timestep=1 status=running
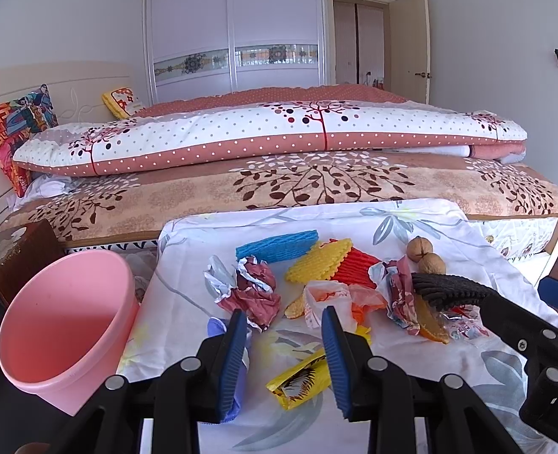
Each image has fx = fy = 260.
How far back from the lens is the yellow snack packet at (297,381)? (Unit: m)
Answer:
0.164 m
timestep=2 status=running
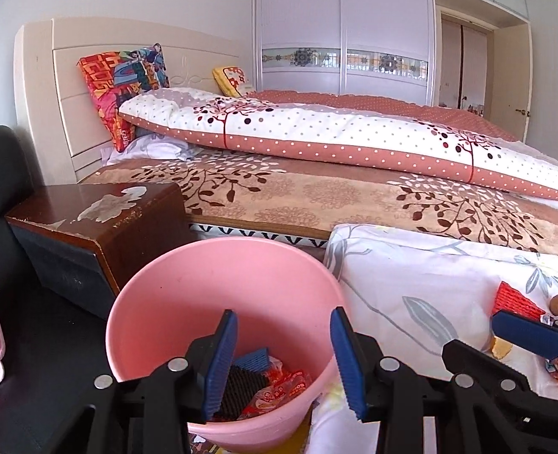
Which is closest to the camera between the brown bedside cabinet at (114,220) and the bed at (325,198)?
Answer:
the brown bedside cabinet
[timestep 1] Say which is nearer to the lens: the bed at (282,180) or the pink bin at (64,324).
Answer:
the pink bin
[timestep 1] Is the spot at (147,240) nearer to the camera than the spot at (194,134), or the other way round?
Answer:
the spot at (147,240)
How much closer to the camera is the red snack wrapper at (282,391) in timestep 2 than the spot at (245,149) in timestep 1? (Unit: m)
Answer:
0.325 m
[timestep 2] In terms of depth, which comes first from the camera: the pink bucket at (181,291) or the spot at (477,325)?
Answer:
the spot at (477,325)
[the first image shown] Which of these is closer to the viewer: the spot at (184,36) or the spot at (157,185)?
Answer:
the spot at (157,185)
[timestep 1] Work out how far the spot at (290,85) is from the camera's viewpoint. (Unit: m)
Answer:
2.330 m
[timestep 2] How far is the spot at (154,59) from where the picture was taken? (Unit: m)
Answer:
0.786 m
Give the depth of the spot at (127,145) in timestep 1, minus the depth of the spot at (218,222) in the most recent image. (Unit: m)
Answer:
0.125 m
